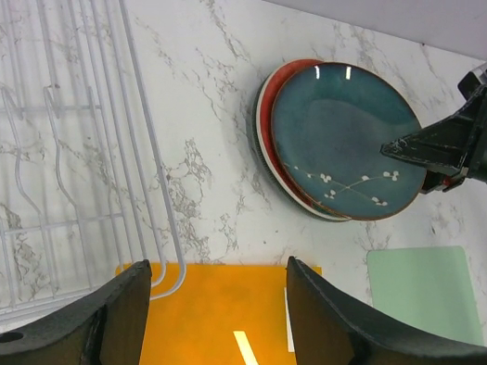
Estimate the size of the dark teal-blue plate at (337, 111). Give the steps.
Physical size ≈ 21.9 cm
Opposite edges: (288, 80), (410, 202)
Apparent size = √((410 - 288)² + (202 - 80)²) = 173 px
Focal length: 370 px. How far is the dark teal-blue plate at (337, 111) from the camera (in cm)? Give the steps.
Depth = focal length × physical size / apparent size = 370 × 21.9 / 173 = 46.8 cm
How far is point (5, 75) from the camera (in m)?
0.348
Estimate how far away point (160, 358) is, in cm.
35.4
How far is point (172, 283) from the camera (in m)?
0.373
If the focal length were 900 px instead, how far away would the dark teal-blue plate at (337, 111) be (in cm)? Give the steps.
Depth = focal length × physical size / apparent size = 900 × 21.9 / 173 = 113.9 cm
